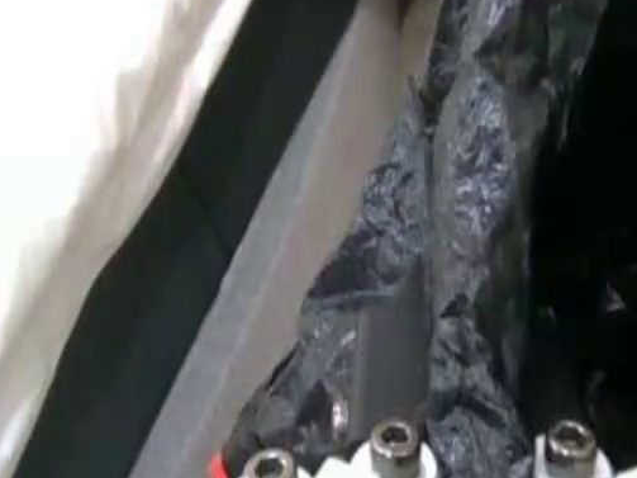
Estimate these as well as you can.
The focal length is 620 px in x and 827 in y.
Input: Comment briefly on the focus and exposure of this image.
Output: Soft and slightly blurry, with the upper left overexposed.
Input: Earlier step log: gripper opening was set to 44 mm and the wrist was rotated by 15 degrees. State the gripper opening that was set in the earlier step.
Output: The gripper opening was set to 44 mm.
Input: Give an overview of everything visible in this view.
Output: Crinkled, shiny black plastic fills much of the middle and right, with a very dark area at the far right. To the left are a grey-beige surface, a black diagonal strip and a bright white, wrinkled material. Metal socket-head screws and white parts show along the bottom edge, with a bit of red near the left screw.
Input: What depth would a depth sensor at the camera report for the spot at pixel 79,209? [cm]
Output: 35.7 cm
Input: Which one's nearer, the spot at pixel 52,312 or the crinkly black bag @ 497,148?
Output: the crinkly black bag @ 497,148
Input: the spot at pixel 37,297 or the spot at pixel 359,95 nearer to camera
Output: the spot at pixel 37,297
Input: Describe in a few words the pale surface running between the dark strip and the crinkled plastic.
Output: A plain, smooth grey-beige surface.
